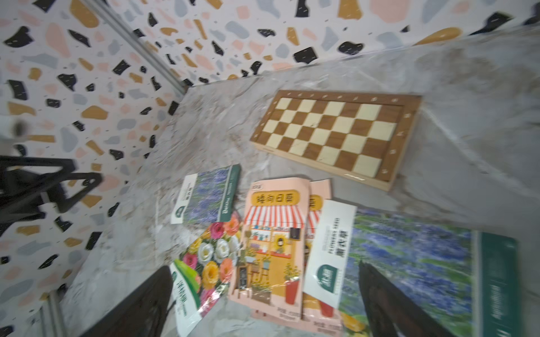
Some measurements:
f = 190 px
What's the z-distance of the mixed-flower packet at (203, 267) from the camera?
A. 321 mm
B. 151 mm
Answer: A.
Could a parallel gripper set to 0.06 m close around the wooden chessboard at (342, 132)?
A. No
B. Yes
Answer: A.
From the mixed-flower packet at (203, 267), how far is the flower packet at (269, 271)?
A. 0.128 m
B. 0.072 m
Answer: A.
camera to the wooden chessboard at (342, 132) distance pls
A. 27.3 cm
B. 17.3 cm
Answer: A.
